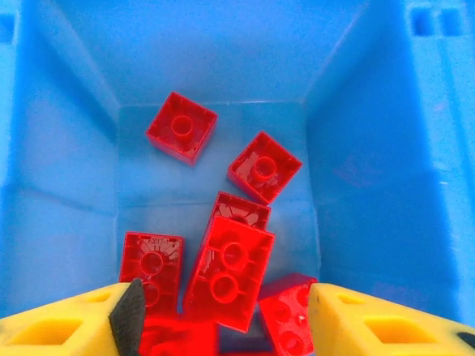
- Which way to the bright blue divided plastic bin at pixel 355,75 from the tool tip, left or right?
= right
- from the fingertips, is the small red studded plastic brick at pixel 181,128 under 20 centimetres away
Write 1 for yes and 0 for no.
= 1
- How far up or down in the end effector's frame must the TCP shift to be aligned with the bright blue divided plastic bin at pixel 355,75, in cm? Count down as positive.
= -5.3
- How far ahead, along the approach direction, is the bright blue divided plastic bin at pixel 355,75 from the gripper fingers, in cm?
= 8.4
